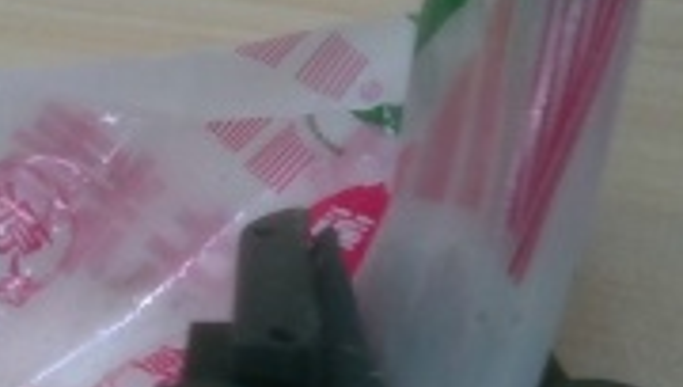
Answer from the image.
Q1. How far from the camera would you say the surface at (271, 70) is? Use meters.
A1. 0.158 meters.

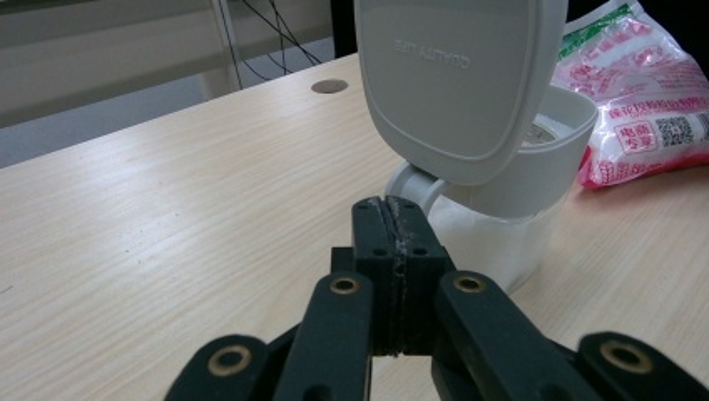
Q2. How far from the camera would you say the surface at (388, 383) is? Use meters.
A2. 0.176 meters.

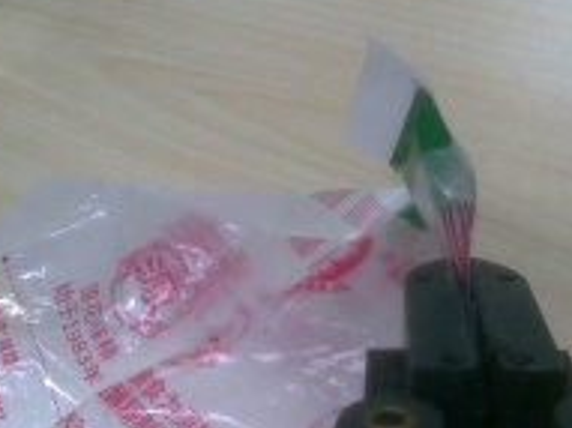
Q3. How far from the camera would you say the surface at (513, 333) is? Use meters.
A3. 0.082 meters.

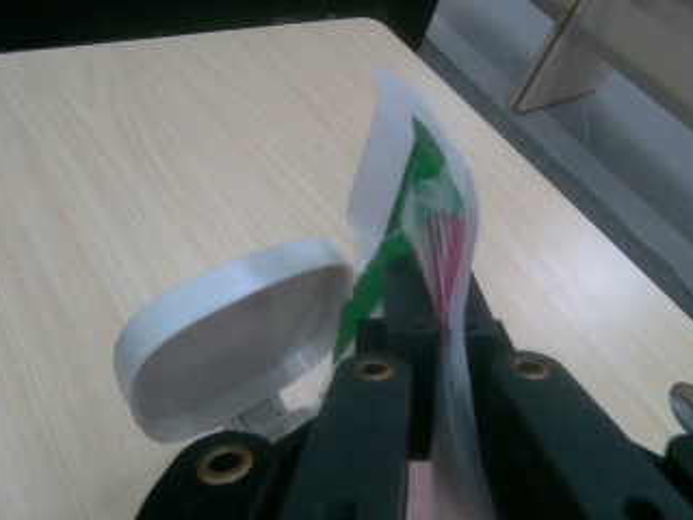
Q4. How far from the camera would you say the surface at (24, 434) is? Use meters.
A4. 0.251 meters.

